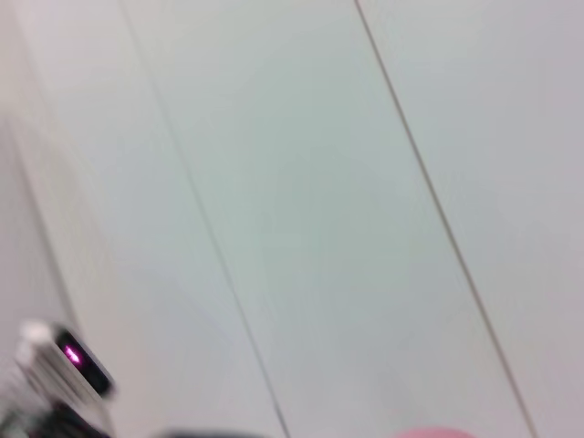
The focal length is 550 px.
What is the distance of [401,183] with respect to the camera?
49.6 centimetres

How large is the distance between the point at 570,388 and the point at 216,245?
1.444ft

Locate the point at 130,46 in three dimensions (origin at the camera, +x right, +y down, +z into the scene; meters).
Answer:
(-0.225, -0.236, 0.751)

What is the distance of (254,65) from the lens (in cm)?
58.9

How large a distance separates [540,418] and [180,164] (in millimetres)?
512

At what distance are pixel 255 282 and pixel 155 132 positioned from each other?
0.851ft

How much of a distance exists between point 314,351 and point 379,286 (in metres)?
0.137

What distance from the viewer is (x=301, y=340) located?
2.109 ft

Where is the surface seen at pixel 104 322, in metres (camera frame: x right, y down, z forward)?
(-0.371, 0.195, 1.066)

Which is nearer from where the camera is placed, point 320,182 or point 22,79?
point 320,182

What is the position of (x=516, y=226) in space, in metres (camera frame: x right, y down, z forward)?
(0.171, 0.005, 0.438)

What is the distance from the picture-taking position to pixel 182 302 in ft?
2.708

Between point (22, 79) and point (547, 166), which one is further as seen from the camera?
point (22, 79)

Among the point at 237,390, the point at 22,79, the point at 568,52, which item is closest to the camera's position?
the point at 568,52

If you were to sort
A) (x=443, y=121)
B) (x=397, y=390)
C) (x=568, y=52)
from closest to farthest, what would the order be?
(x=568, y=52) < (x=443, y=121) < (x=397, y=390)

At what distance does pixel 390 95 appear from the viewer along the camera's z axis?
1.582 feet

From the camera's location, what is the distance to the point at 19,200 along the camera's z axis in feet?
4.442

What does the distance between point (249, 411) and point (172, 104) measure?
0.422 meters

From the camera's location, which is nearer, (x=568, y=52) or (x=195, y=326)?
(x=568, y=52)

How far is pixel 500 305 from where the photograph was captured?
18.21 inches

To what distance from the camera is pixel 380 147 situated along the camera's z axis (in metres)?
0.503

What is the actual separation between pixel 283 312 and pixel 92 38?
0.501m

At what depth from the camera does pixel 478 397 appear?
1.628 ft
